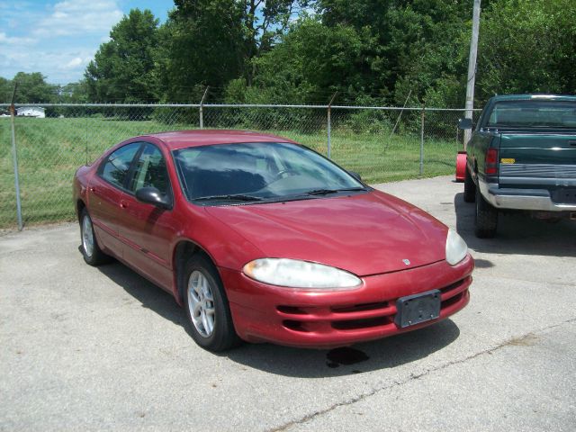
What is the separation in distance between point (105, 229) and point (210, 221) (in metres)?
1.98

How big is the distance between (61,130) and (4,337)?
542 inches

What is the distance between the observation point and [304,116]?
16547mm

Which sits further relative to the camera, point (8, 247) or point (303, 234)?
point (8, 247)

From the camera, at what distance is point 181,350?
12.6 feet

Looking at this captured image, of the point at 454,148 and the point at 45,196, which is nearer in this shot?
the point at 45,196

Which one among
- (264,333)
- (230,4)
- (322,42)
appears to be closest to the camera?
(264,333)

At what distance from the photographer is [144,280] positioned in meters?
5.50

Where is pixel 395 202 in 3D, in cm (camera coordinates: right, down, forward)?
(85, -11, 454)

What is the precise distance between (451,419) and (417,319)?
0.66m

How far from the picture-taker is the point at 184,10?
140 ft

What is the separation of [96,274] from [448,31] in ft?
78.3

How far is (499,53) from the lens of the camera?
1970 centimetres

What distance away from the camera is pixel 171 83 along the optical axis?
46125 millimetres

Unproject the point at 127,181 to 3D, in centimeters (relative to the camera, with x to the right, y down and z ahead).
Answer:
(-142, -31, 506)

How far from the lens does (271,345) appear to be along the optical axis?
3.89m

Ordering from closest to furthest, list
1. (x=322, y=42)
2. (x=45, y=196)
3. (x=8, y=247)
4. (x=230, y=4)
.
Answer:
(x=8, y=247), (x=45, y=196), (x=322, y=42), (x=230, y=4)

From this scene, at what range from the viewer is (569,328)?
166 inches

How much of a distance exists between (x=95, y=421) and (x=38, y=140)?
15611 mm

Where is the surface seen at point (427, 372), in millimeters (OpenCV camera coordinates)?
(844, 947, 3463)

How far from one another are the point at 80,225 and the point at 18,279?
3.15ft

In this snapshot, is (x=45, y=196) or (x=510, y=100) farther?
(x=45, y=196)

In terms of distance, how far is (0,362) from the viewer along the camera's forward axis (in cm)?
371
